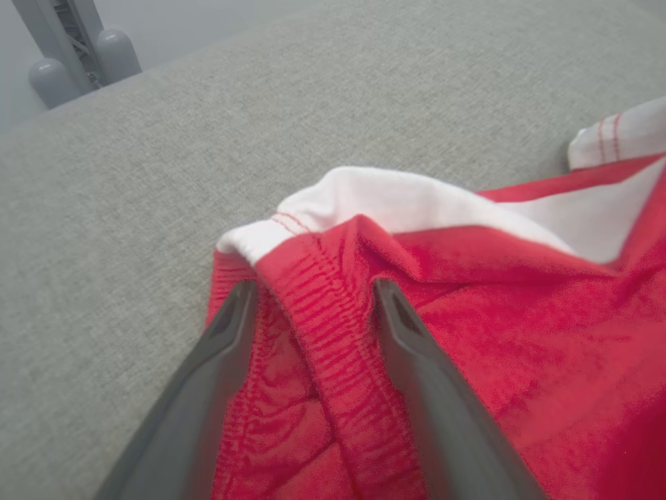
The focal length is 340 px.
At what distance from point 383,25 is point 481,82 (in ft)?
0.227

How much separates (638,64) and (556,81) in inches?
3.86

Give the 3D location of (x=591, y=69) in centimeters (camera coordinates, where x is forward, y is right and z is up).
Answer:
(22.8, 17.1, 11.9)

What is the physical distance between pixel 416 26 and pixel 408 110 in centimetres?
8.6

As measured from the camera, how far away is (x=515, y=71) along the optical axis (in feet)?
0.681

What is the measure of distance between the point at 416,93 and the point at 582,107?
105 mm

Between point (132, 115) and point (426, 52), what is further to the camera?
point (426, 52)

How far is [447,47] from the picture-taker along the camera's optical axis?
20.8 cm

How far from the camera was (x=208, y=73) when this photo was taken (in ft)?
0.539

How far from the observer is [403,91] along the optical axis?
0.177 m

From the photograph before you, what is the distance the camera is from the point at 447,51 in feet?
0.674

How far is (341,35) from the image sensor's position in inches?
7.73

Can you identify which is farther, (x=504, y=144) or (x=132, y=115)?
(x=504, y=144)

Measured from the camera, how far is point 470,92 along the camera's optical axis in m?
0.187

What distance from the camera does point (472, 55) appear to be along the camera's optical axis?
8.18 inches

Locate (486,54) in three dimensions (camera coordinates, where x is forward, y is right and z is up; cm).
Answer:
(21.2, 9.4, 11.9)

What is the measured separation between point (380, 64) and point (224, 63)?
0.082 m

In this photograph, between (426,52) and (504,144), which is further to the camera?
(426,52)

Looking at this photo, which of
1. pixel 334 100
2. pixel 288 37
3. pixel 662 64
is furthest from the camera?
pixel 662 64

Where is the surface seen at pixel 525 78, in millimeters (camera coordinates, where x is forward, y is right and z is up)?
(205, 114, 102)

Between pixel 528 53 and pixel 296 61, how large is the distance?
0.154 metres

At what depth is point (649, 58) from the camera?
0.236 metres

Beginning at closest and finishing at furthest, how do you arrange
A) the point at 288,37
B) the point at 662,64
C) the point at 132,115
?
1. the point at 132,115
2. the point at 288,37
3. the point at 662,64
